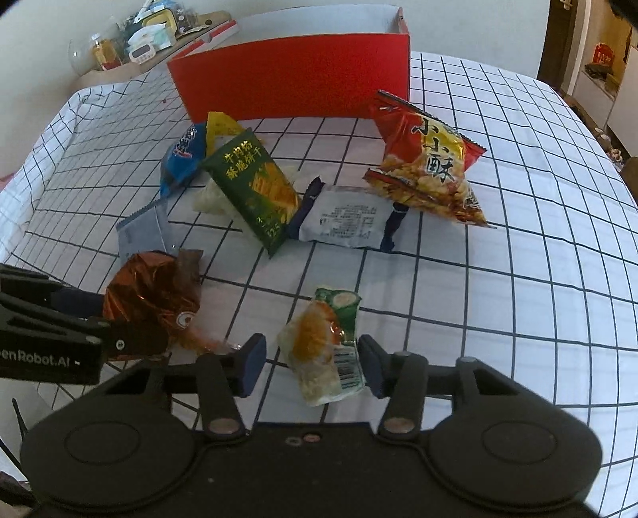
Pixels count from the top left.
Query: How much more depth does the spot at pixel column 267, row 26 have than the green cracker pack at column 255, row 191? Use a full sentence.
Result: The difference in camera distance, the spot at pixel column 267, row 26 minus the green cracker pack at column 255, row 191, is 16.7 cm.
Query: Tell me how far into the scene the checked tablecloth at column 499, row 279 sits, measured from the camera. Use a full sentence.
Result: The camera depth at the checked tablecloth at column 499, row 279 is 18.7 cm.
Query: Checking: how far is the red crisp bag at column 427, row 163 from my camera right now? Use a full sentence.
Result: In this image, the depth of the red crisp bag at column 427, row 163 is roughly 17.1 cm.
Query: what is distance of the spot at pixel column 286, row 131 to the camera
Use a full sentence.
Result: The spot at pixel column 286, row 131 appears at a camera distance of 30.6 cm.
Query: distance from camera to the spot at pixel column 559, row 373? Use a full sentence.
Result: In this image, the depth of the spot at pixel column 559, row 373 is roughly 14.4 cm.
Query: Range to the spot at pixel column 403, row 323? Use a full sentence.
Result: Looking through the camera, the spot at pixel column 403, row 323 is about 18.2 cm away.
